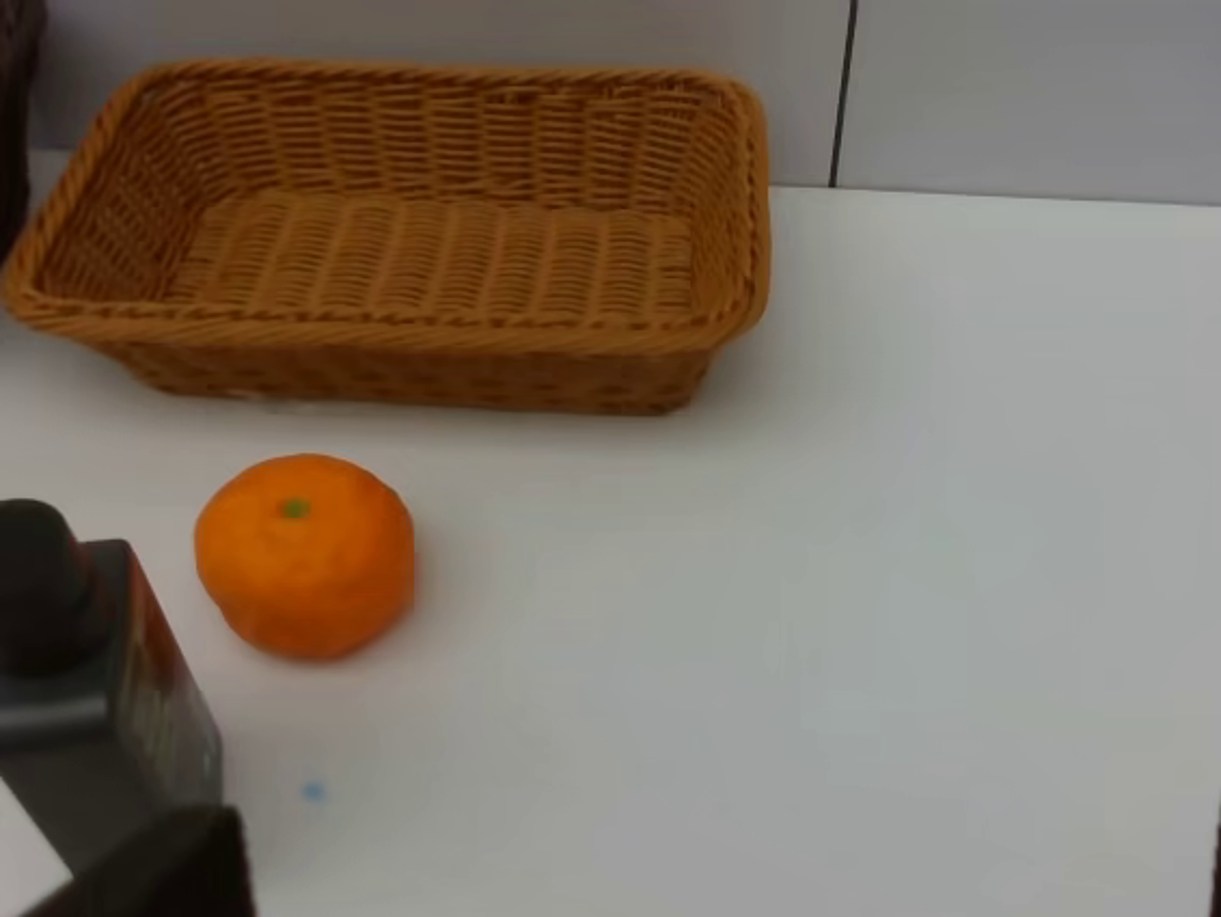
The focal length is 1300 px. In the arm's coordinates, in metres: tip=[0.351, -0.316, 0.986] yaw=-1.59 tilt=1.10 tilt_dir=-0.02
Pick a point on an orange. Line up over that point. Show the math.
Orange: at (305, 553)
Going straight down, the gripper lands: below the image
Offset right in the image ≈ -0.133 m
Offset up in the image ≈ 0.222 m
Image right, in the arm's axes = (cos(yaw), sin(yaw)) = (cos(-1.59), sin(-1.59)) = (-0.019, -1.000)
Image up, in the arm's axes = (-sin(yaw), cos(yaw)) = (1.000, -0.019)
Move = offset right × image right + offset up × image up = -0.133 × (-0.019, -1.000) + 0.222 × (1.000, -0.019) = (0.225, 0.129) m
Target = tip + move = (0.351, -0.316) + (0.225, 0.129) = (0.576, -0.187) m
Distance to move = √(0.225² + 0.129²) = 0.259 m
Lined up before the move (within 0.02 m)? 0.259 ≥ 0.02, so no
